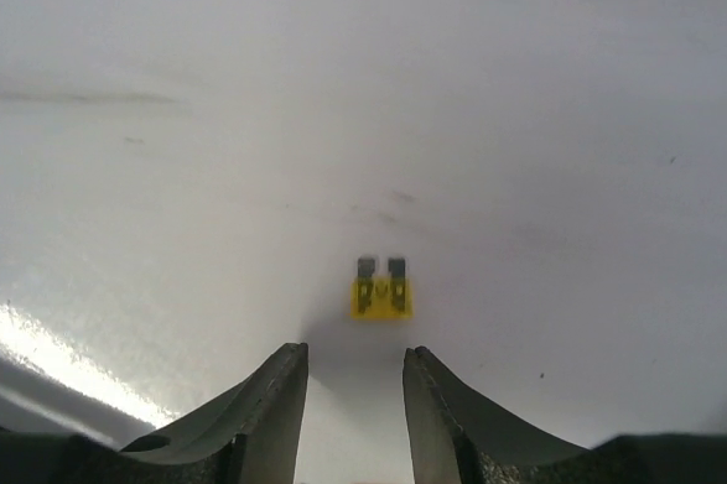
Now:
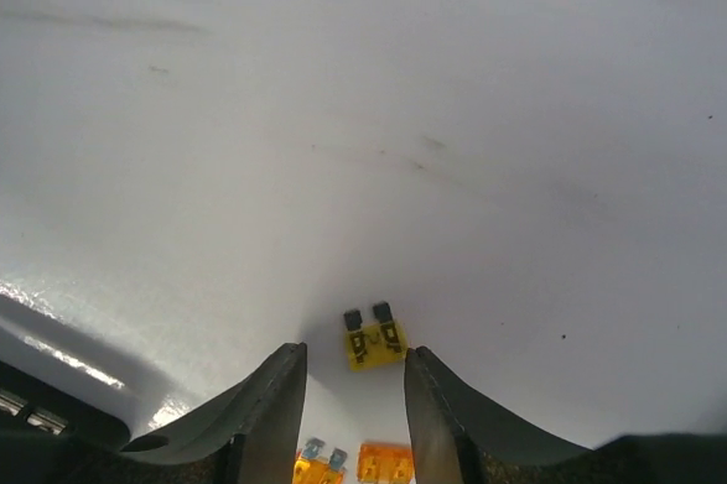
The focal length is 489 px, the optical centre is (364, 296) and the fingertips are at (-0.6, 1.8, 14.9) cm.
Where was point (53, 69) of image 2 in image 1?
[28, 145]
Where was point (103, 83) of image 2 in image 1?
[78, 155]
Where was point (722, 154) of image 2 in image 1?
[685, 194]
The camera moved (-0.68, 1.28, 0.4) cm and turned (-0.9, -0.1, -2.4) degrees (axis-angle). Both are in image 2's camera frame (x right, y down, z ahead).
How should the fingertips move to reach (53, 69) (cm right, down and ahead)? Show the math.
In image 1: (28, 145)
Lens distortion: small
Corrected for the turn = (28, 145) rotated by (0.9, 0.1, 2.4) degrees = (34, 123)
Disparity in y = 123 - 69 = 54 px
Pixels from centre = 123 - 296 = -173 px
Depth = (focal length × move down - pixels from centre × move ahead) / disparity = (489 × 1.28 - (-173) × 0.4) / 54 = (625.92 - (-69.2)) / 54 = 695.12 / 54 = 12.9 cm
Right of the camera = (x - centre x) × depth / focal length = (53 - 364) × 12.9 / 489 = -8.2 cm
Down from the camera = (y - centre y) × depth / focal length = (69 - 296) × 12.9 / 489 = -6.0 cm
From the fingertips = (right, down, depth) - fingertips = (-8.2, -6.0, 12.9) - (-0.6, 1.8, 14.9) = (-7.6, -7.8, -2.0) cm
Between the fingers? no
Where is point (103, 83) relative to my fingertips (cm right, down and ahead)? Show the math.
In image 1: (78, 155)
Lens distortion: small
Corrected for the turn = (78, 155) rotated by (0.9, 0.1, 2.4) degrees = (84, 135)
Disparity in y = 135 - 83 = 52 px
Pixels from centre = 135 - 296 = -161 px
Depth = (focal length × move down - pixels from centre × move ahead) / disparity = (489 × 1.28 - (-161) × 0.4) / 52 = (625.92 - (-64.4)) / 52 = 690.32 / 52 = 13.3 cm
Right of the camera = (x - centre x) × depth / focal length = (103 - 364) × 13.3 / 489 = -7.1 cm
Down from the camera = (y - centre y) × depth / focal length = (83 - 296) × 13.3 / 489 = -5.8 cm
From the fingertips = (right, down, depth) - fingertips = (-7.1, -5.8, 13.3) - (-0.6, 1.8, 14.9) = (-6.5, -7.6, -1.6) cm
Between the fingers? no
